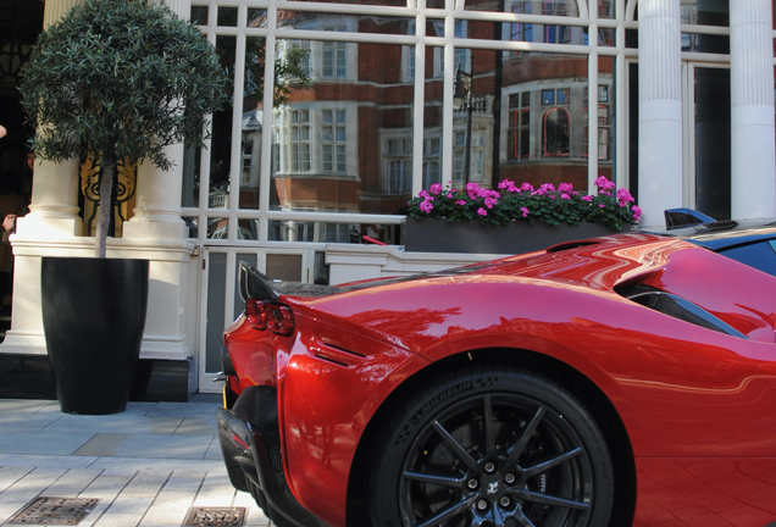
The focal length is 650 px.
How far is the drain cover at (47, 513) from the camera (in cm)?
288.3
